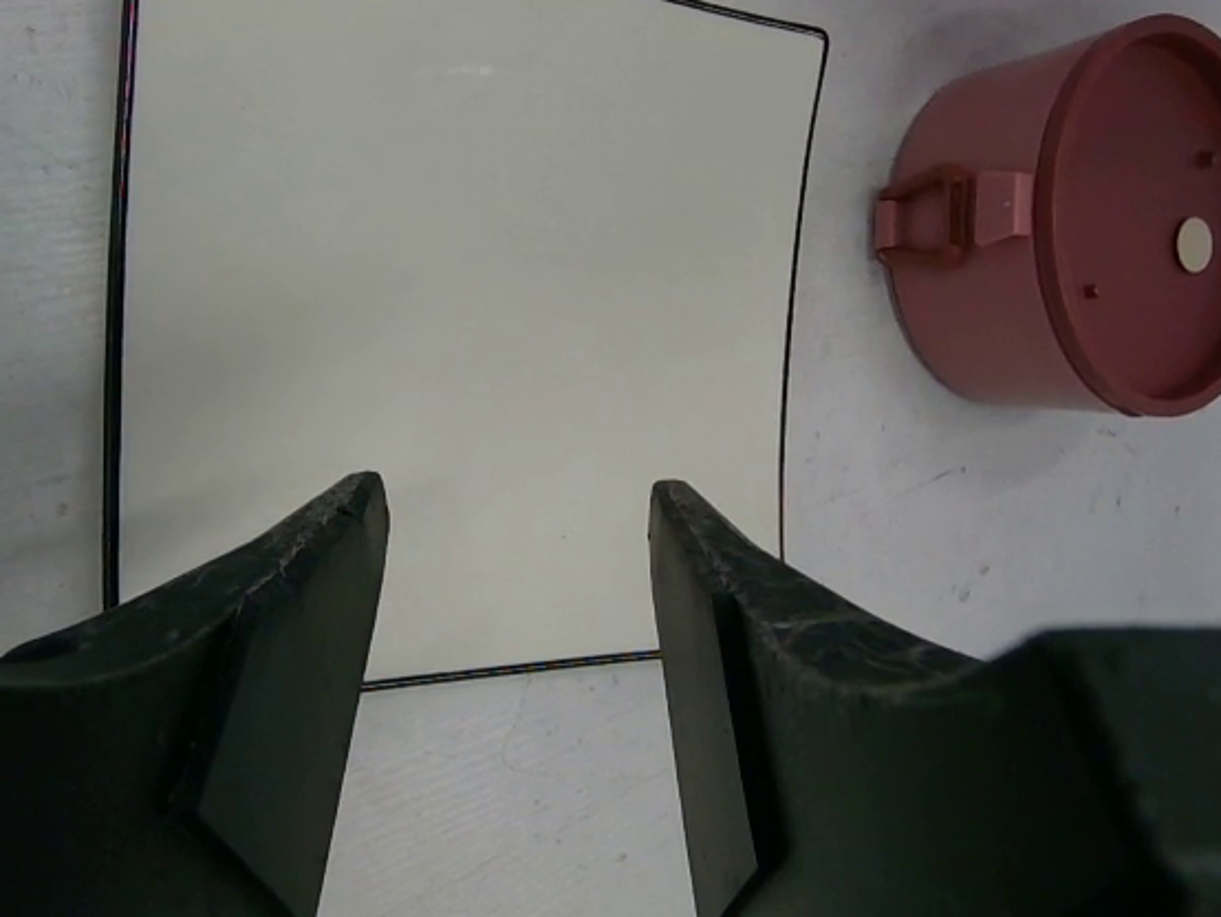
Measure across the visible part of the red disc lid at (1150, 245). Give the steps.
Physical size ≈ 13.9 cm
Edges: (1150, 18), (1150, 413)
Size in the image = 413 - 18 = 395 px
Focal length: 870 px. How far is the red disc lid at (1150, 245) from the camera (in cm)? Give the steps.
Depth = focal length * physical size / size in the image = 870 * 13.9 / 395 = 30.6 cm
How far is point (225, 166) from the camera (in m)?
0.221
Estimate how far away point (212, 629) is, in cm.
8.2
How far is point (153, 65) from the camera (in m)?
0.209
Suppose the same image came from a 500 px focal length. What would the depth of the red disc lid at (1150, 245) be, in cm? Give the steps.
Depth = focal length * physical size / size in the image = 500 * 13.9 / 395 = 17.6 cm
